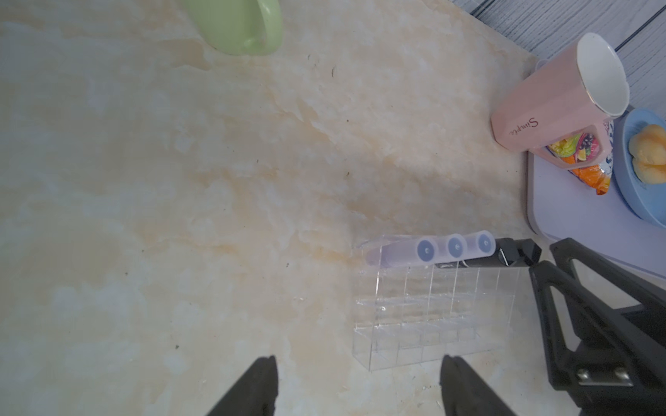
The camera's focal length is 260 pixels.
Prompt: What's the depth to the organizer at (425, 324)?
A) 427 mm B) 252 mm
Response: B) 252 mm

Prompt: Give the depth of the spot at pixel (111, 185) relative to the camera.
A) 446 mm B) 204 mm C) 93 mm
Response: B) 204 mm

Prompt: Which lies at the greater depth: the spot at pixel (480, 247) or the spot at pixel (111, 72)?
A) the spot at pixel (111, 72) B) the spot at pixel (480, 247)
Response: A) the spot at pixel (111, 72)

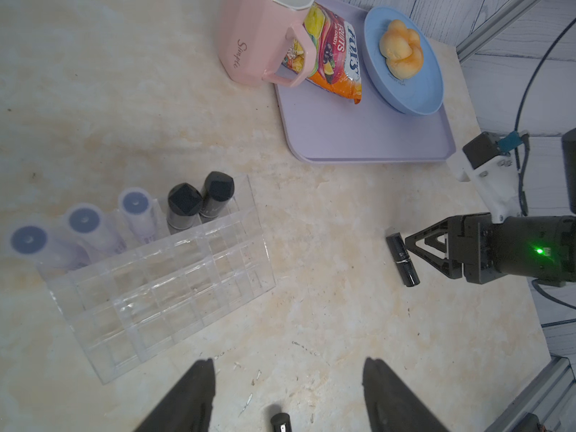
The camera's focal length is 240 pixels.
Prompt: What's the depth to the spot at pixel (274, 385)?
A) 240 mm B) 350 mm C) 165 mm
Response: A) 240 mm

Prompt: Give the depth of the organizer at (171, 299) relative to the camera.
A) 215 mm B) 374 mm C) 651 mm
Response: A) 215 mm

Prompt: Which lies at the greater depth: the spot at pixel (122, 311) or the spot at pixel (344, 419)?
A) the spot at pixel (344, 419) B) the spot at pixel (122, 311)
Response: A) the spot at pixel (344, 419)

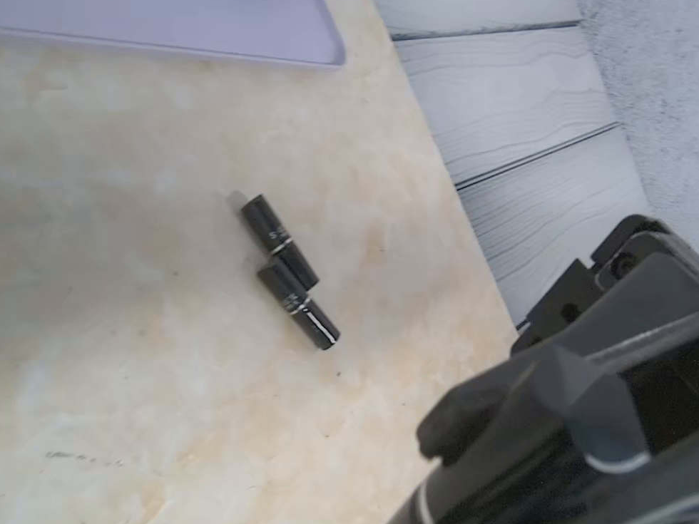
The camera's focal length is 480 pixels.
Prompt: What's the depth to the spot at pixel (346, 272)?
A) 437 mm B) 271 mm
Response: A) 437 mm

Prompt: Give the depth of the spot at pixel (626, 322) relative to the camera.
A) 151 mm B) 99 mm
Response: B) 99 mm

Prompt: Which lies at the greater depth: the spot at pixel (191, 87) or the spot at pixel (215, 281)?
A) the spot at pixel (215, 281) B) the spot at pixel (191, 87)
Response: B) the spot at pixel (191, 87)

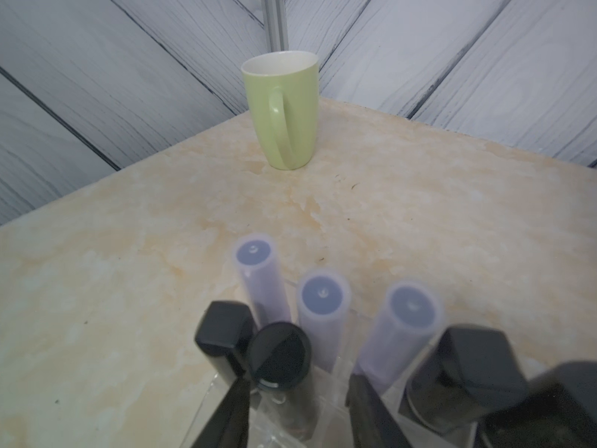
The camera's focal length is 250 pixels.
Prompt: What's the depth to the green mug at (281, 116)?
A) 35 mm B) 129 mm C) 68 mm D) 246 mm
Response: D) 246 mm

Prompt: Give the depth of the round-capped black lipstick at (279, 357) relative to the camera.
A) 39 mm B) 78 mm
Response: B) 78 mm

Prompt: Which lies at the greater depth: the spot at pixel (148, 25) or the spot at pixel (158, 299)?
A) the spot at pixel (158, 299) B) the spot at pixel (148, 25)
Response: B) the spot at pixel (148, 25)

